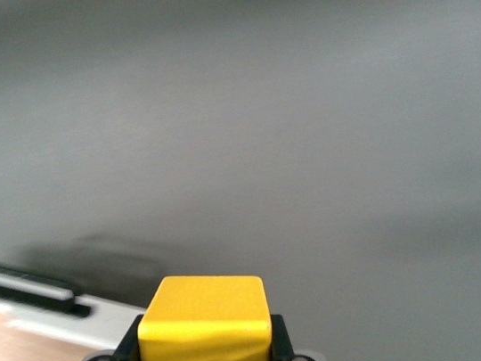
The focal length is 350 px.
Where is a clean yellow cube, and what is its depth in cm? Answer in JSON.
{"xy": [206, 329], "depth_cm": 12.6}
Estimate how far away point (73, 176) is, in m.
0.499
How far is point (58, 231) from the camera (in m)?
0.522
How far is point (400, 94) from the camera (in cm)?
42.5
